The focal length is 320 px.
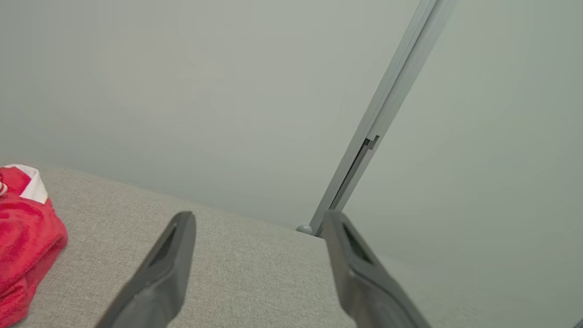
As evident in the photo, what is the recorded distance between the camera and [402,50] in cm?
69.5

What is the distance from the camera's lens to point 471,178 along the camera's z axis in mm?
825

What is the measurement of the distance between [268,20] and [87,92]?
0.380 meters

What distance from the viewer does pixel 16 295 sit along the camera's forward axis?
0.196m

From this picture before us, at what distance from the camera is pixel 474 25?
69.8 cm

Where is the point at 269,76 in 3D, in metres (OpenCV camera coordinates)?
(-0.045, -0.175, 0.671)

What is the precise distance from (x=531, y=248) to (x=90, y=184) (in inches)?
43.03

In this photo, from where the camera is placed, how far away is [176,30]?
2.024ft

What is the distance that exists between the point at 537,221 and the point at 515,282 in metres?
0.213

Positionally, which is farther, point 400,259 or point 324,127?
point 400,259

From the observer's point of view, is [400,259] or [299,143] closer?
[299,143]

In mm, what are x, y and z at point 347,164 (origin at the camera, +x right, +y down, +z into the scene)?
(129, 3, 769)

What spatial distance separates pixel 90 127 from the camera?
2.135 feet

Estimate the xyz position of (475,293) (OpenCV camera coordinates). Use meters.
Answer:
(0.304, 0.213, 0.534)

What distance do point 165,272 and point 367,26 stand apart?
2.232 ft

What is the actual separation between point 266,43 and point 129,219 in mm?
436

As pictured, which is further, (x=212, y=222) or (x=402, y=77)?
(x=402, y=77)

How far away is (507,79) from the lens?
74.5 centimetres

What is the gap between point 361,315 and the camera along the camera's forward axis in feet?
0.235

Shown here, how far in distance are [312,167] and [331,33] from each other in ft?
0.912

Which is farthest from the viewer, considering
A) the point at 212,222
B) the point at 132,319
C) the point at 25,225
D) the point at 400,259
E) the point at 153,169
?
the point at 400,259

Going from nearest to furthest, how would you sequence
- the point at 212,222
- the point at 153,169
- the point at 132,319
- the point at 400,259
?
the point at 132,319 → the point at 212,222 → the point at 153,169 → the point at 400,259

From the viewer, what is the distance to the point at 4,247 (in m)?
0.207
